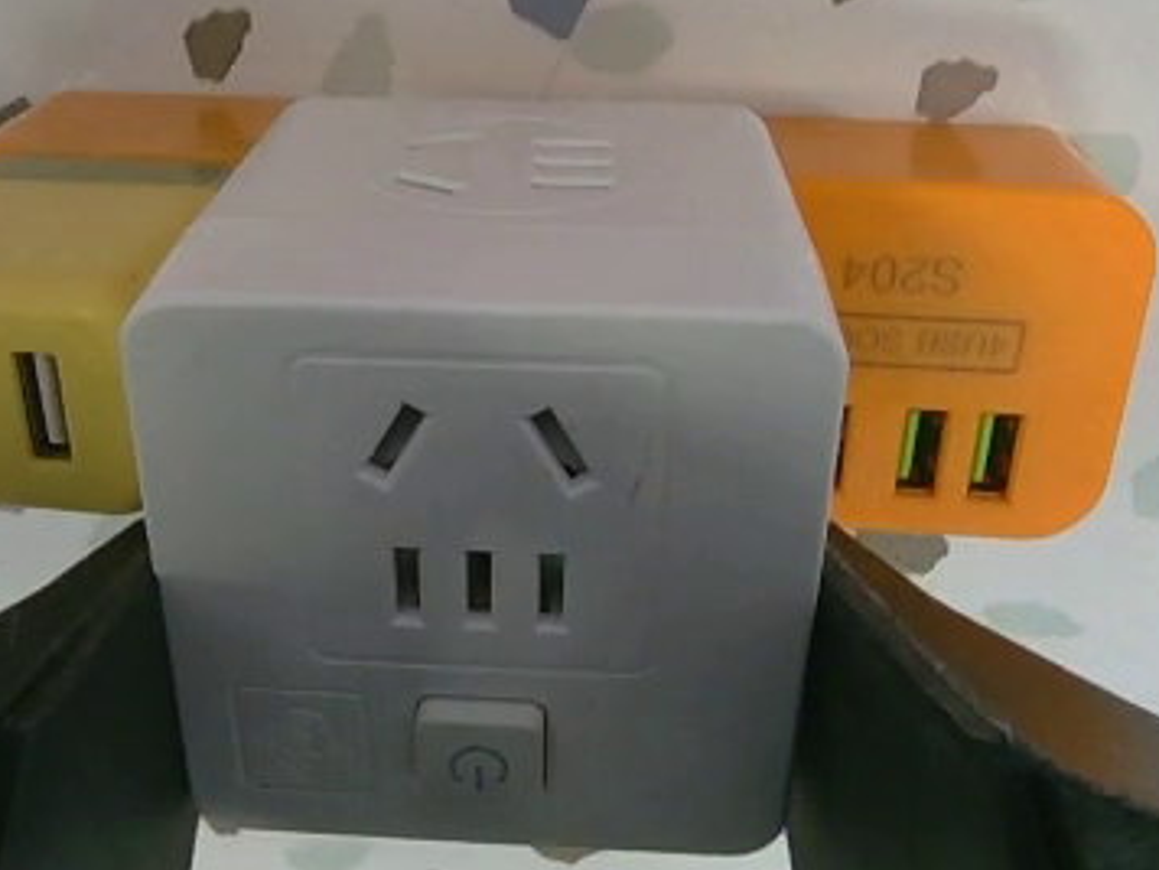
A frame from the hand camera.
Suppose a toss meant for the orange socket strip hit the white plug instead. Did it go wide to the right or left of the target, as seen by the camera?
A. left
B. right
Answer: A
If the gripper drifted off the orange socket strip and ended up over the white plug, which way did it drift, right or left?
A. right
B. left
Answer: B
